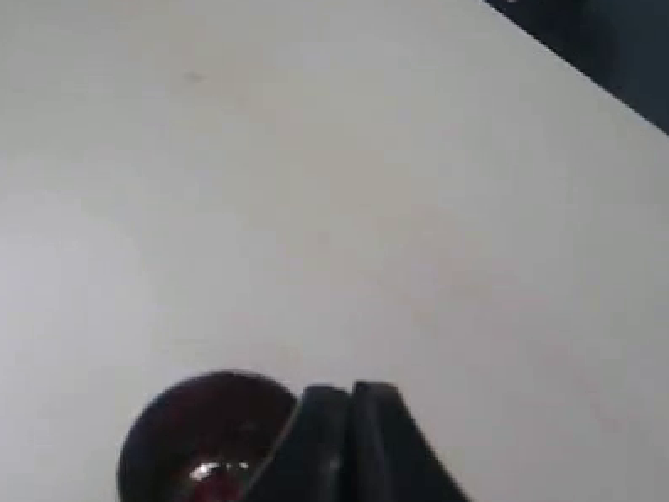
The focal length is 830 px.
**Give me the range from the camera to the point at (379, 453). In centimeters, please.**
around 9.4 centimeters

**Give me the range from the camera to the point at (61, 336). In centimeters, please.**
around 38.3 centimeters

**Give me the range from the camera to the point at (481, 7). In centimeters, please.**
around 53.1 centimeters

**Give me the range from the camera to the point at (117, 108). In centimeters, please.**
around 46.6 centimeters

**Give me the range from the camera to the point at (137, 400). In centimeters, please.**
around 36.6 centimeters

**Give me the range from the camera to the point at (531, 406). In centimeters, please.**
around 37.1 centimeters

